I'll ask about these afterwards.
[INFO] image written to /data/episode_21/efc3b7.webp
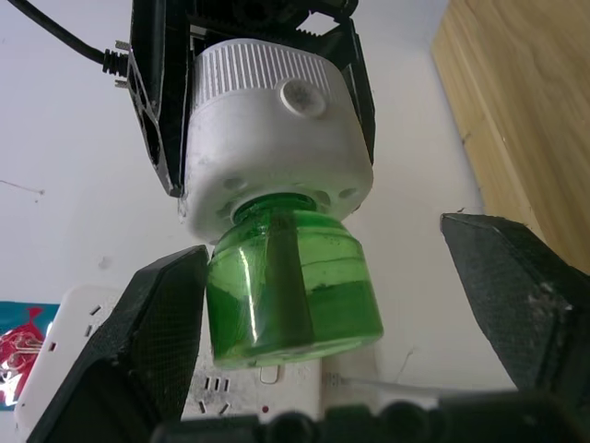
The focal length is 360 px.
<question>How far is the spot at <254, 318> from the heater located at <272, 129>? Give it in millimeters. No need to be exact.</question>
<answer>~44mm.</answer>
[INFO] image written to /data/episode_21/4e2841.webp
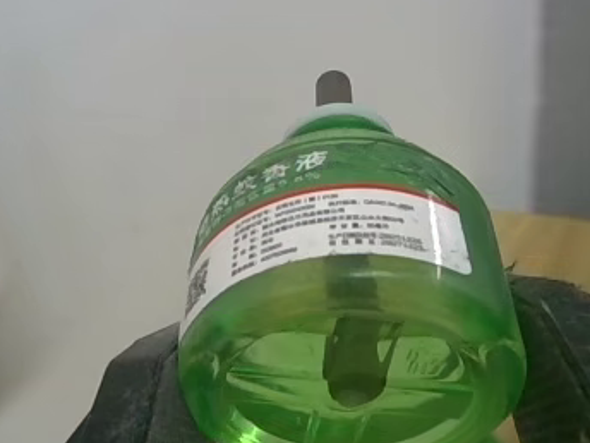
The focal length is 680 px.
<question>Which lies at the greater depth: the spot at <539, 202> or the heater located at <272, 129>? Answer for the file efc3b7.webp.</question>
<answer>The spot at <539, 202>.</answer>
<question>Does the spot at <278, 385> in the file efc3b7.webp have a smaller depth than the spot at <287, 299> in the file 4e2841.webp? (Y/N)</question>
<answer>N.</answer>
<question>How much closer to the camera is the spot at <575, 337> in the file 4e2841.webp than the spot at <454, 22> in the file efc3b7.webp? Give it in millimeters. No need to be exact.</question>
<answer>394mm.</answer>
